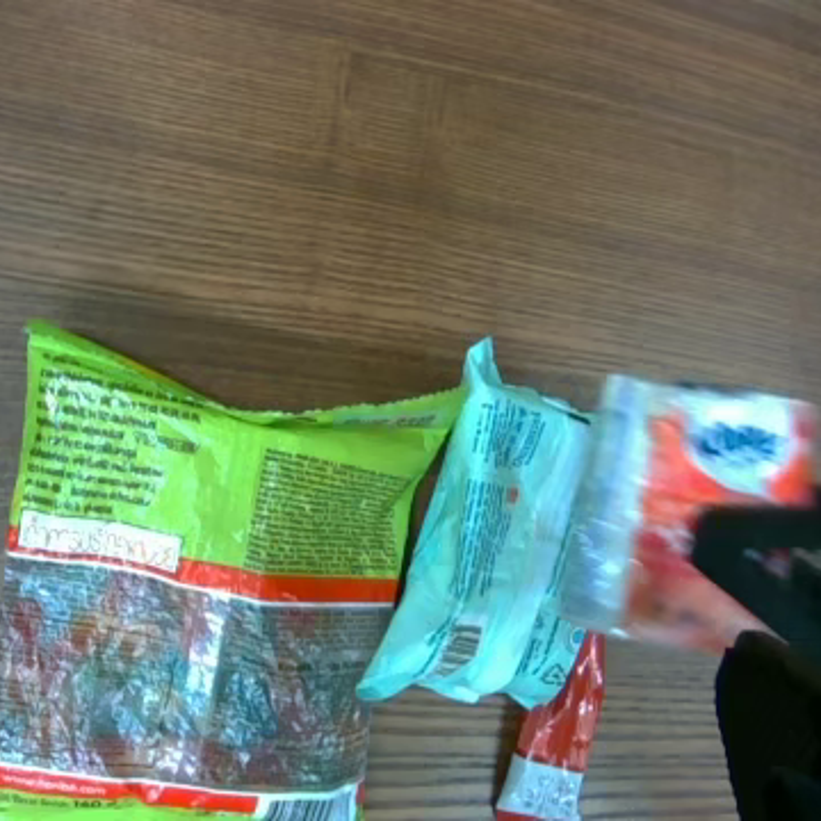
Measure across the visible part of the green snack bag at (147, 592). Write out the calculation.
True size ≈ 12.2 cm
Endpoints: (5, 572), (384, 626)
Apparent size = sqrt((384 - 5)^2 + (626 - 572)^2) = 383 px
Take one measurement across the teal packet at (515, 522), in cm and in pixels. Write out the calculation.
True size ≈ 11.0 cm
Endpoints: (458, 698), (556, 399)
Apparent size = sqrt((556 - 458)^2 + (698 - 399)^2) = 315 px
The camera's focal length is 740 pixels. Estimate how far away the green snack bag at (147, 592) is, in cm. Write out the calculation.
Depth = focal length * true size / apparent size = 740 * 12.2 / 383 = 23.6 cm
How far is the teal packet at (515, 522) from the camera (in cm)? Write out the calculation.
Depth = focal length * true size / apparent size = 740 * 11.0 / 315 = 25.8 cm
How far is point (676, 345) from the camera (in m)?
0.306
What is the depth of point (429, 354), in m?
0.278
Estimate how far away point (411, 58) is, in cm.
27.1
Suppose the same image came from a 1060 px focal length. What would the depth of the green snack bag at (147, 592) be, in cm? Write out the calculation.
Depth = focal length * true size / apparent size = 1060 * 12.2 / 383 = 33.8 cm
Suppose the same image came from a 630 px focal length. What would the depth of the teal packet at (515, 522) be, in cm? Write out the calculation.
Depth = focal length * true size / apparent size = 630 * 11.0 / 315 = 22.0 cm
